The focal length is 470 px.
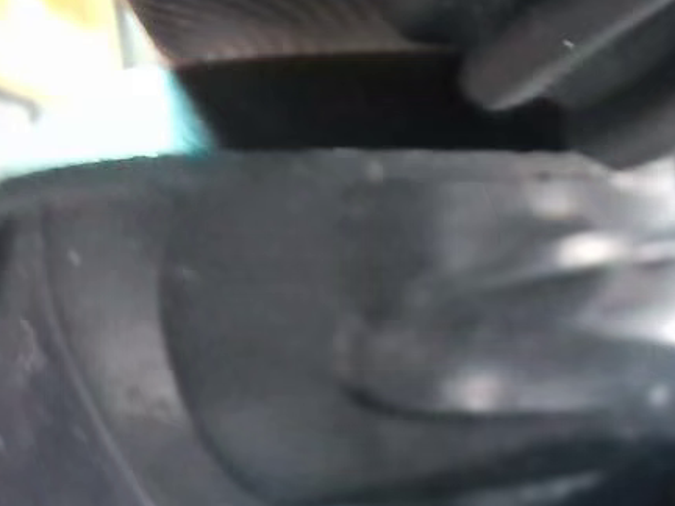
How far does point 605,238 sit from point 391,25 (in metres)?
0.069

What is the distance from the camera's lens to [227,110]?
0.234ft

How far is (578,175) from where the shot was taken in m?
0.069

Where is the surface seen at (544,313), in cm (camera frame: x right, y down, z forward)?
(5.2, 1.5, 11.6)

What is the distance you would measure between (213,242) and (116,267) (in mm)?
21

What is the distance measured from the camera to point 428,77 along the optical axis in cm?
7.2

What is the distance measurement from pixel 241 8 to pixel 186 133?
0.86 inches

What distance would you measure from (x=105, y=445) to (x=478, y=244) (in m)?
0.102

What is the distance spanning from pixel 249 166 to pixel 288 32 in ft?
0.085

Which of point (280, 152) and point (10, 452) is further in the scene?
point (10, 452)

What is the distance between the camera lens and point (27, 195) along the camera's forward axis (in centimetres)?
6.6

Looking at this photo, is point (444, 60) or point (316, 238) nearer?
point (444, 60)

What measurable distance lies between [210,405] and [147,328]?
2.7cm

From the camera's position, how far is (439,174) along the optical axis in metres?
0.068

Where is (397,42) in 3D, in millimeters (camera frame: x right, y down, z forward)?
(9, -31, 75)

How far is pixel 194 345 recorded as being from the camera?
4.43 inches

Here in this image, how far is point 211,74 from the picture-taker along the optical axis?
7.8 cm

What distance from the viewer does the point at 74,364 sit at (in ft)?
0.343

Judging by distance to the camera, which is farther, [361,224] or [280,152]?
[361,224]

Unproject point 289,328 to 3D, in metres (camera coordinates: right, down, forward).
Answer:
(-0.011, 0.018, 0.113)

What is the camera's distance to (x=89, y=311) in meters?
0.102
